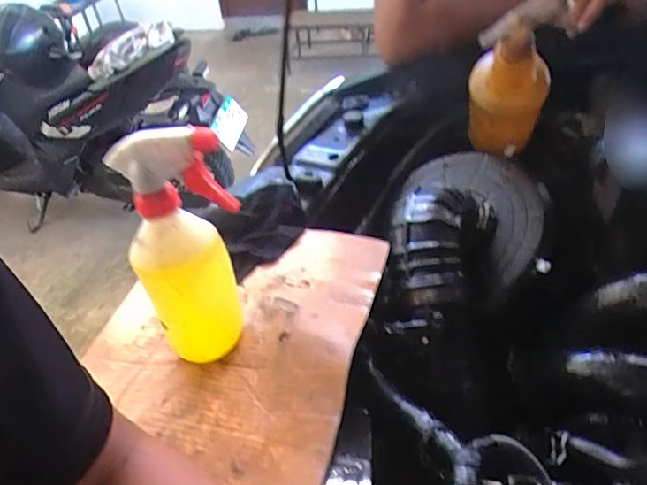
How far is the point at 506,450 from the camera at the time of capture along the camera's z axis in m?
0.39

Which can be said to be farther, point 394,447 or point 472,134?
point 472,134

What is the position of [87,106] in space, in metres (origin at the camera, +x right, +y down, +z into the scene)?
(-0.913, -0.526, 1.923)

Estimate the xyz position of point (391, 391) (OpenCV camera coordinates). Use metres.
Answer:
(0.060, 0.133, 0.442)

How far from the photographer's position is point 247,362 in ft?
1.47

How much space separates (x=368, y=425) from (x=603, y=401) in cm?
23.5

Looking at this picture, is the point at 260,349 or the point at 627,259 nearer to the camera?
the point at 260,349

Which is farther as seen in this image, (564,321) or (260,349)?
(564,321)

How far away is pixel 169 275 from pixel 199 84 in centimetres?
174.3

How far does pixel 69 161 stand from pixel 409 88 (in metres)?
1.73

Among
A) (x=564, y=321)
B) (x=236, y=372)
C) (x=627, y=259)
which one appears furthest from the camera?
(x=627, y=259)

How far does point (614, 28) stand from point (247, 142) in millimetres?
1525

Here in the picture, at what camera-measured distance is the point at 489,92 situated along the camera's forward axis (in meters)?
0.61

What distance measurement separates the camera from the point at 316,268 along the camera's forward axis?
0.52m

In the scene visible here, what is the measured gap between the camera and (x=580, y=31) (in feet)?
2.34

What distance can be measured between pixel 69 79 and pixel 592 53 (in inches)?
73.37

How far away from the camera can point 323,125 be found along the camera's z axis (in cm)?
80.6

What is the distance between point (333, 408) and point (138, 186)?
226 mm

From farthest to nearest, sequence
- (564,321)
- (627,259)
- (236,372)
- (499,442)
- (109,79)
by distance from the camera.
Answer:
(109,79) → (627,259) → (564,321) → (236,372) → (499,442)

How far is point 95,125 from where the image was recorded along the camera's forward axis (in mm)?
1942

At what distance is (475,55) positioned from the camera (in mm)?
654

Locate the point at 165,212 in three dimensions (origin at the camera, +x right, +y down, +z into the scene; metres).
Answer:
(-0.121, -0.023, 0.380)

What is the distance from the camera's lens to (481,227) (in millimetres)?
621
